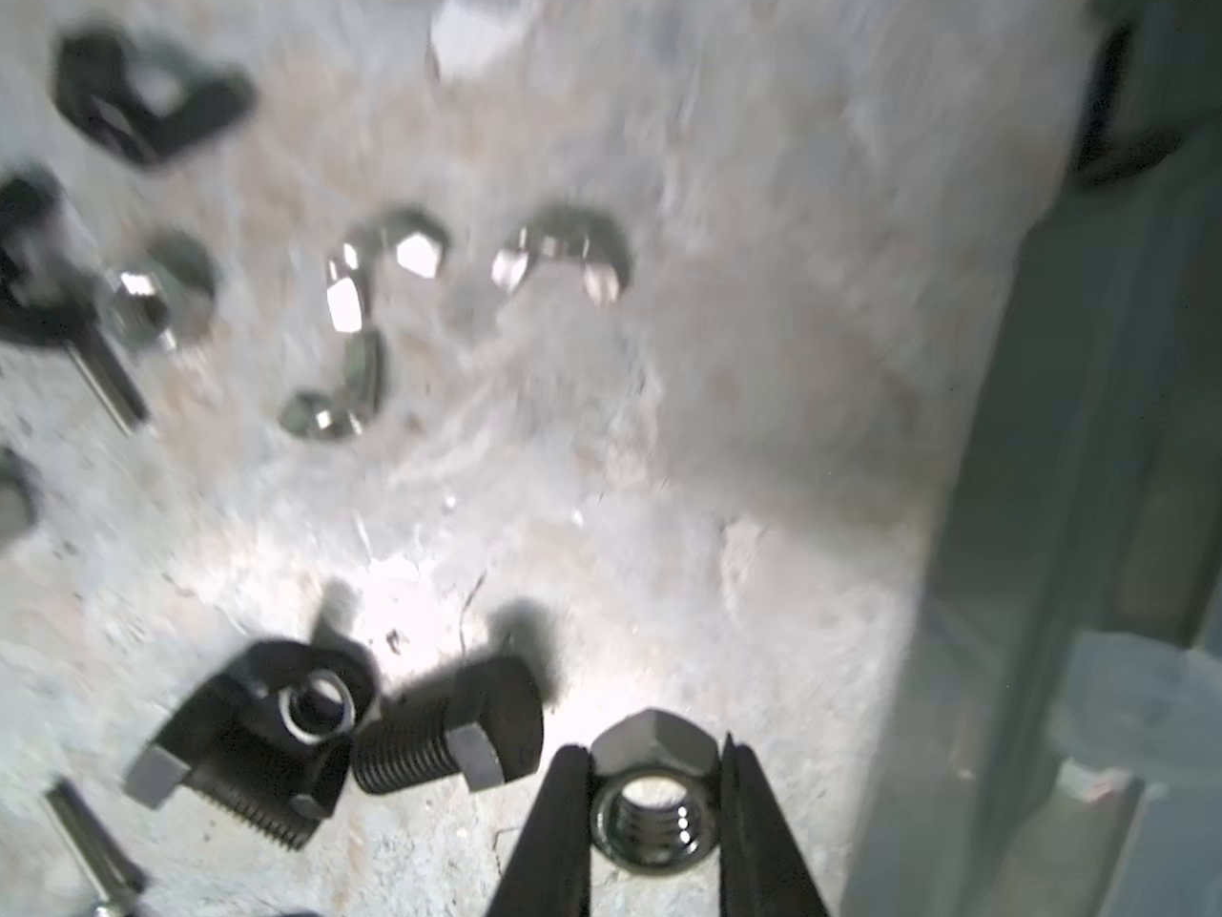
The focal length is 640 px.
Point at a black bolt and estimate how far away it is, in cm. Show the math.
Position in the image: (475, 730)
Edge pixels: (353, 768), (541, 705)
Apparent size = √((541 − 353)² + (768 − 705)²) = 198 px
Physical size ≈ 4.3 cm
Distance from the camera = focal length × physical size / apparent size = 640 × 4.3 / 198 = 13.9 cm
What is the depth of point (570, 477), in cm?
14.5
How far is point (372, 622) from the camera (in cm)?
15.0
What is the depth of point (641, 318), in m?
0.140
